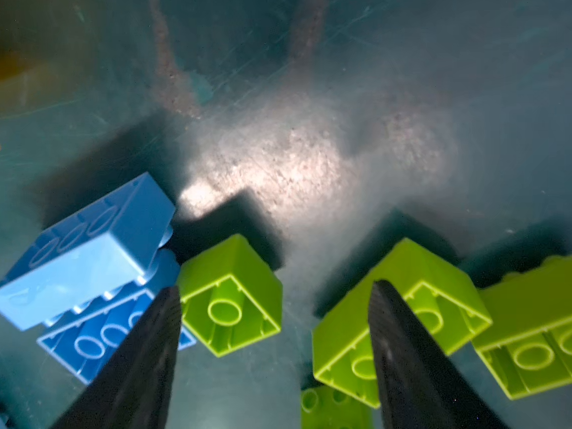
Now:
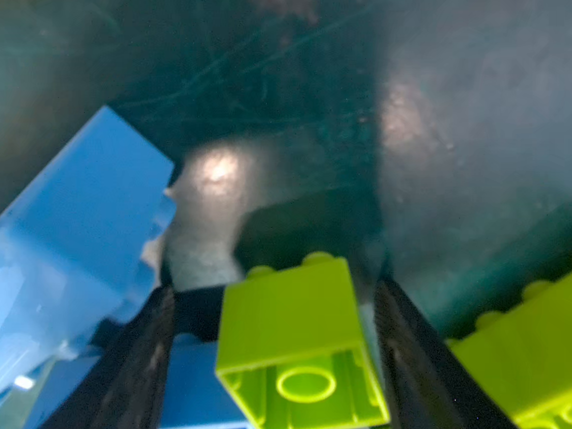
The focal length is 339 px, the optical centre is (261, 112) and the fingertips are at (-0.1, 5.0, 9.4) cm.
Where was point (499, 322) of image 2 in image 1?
[350, 295]
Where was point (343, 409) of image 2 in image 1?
[256, 330]
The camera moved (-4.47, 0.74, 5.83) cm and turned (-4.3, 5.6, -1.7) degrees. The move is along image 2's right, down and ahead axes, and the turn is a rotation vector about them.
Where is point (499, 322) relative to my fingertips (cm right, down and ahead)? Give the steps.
Match in image 1: (350, 295)
Lens distortion: small
With the camera's turn undone = (350, 295) rotated by (4.3, -5.6, 1.7) degrees = (308, 262)
Shift in x = 308 - 499 = -191 px
Pixels from centre = 308 - 261 = 47 px
Depth = (focal length * move right - pixels from centre * move ahead) / shift = (339 * (-4.47) - 47 * 5.83) / (-191) = (-1515.33 - 274.01) / (-191) = -1789.34 / (-191) = 9.4 cm
Right of the camera ≈ 6.6 cm
Down from the camera ≈ 5.5 cm
From the fingertips = (right, down, depth) - fingertips = (6.6, 5.5, 9.4) - (-0.1, 5.0, 9.4) = (6.7, 0.5, 0.0) cm
If I closed now, would that point be between the fingertips? no
